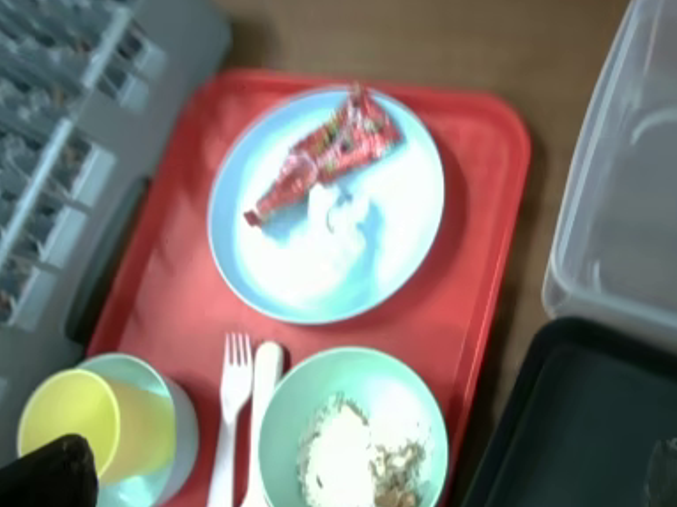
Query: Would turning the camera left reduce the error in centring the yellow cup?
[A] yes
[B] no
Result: A
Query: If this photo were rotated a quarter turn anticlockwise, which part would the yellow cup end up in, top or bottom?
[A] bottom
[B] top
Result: A
